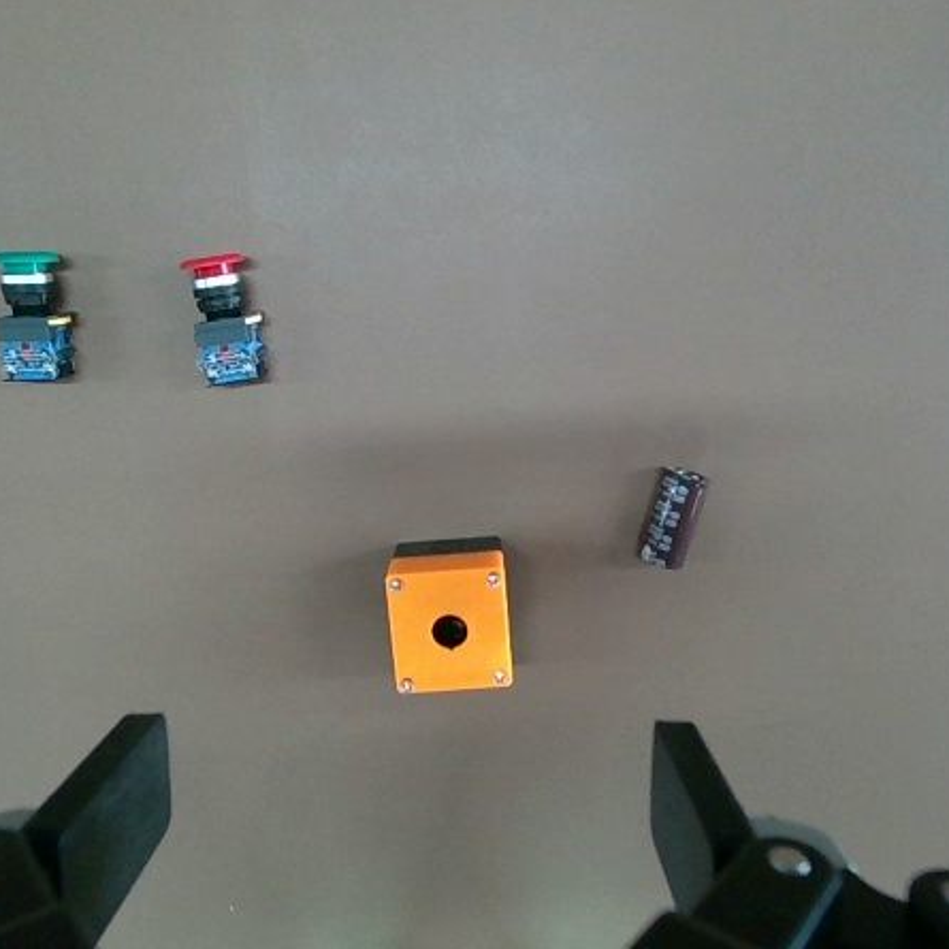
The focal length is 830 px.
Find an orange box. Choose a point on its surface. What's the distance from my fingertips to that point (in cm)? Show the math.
Where the fingertips would meet: at (418, 740), depth ≈ 16.4 cm
Orange box: at (446, 585), depth ≈ 49.8 cm
Ahead = object depth - fingertip depth = 49.8 - 16.4 = 33.4 cm
Right of the fingertips ≈ -0.5 cm
Down from the fingertips ≈ 2.8 cm
Straight-line distance = √(ahead² + right² + down²) = √(33.4² + (-0.5)² + 2.8²) = 33.5 cm
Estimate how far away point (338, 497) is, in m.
0.552
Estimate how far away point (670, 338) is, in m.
0.529
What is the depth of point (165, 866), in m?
0.610
